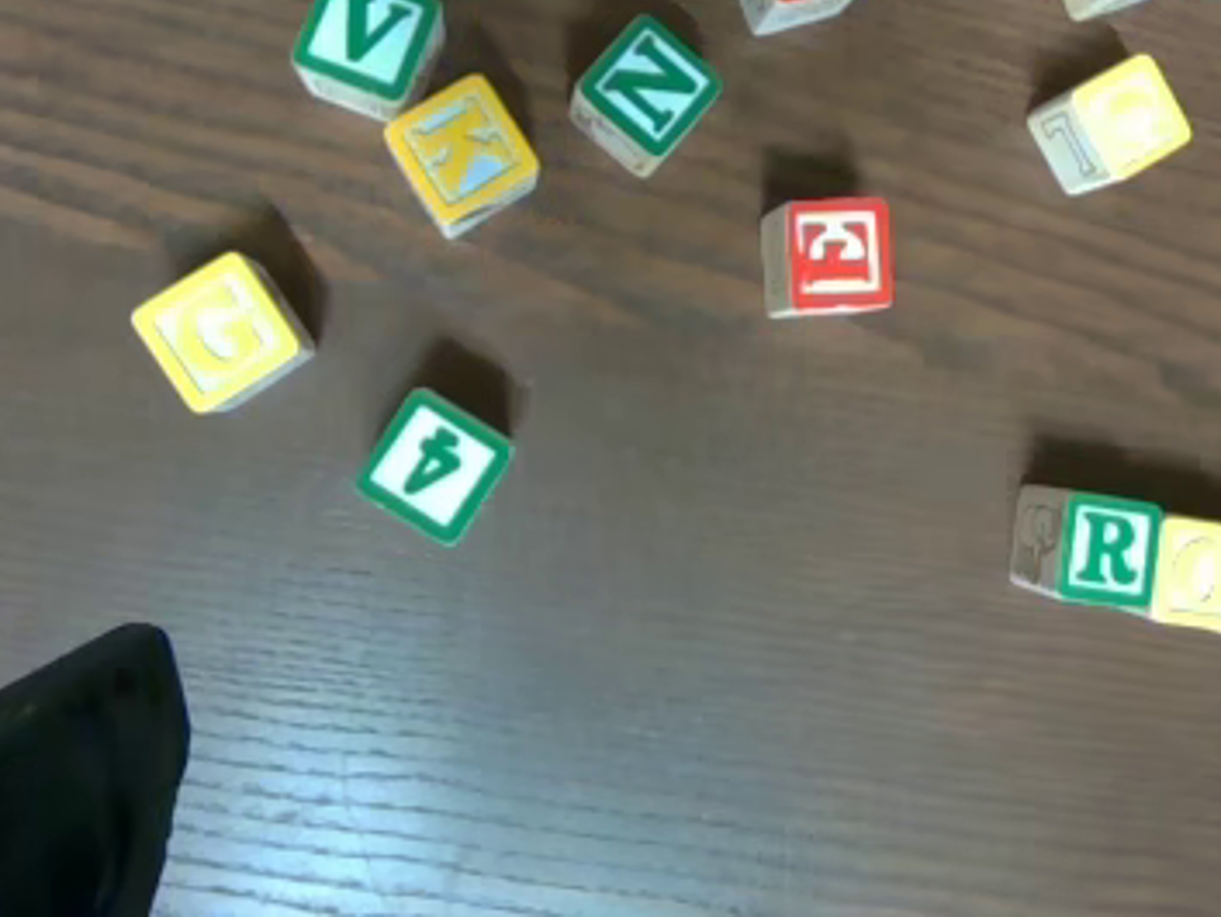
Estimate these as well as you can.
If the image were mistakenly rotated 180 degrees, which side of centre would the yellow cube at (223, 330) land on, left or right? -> right
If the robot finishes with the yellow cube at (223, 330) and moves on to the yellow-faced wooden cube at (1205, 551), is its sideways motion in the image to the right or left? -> right
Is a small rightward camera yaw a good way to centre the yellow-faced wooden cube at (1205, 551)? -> yes
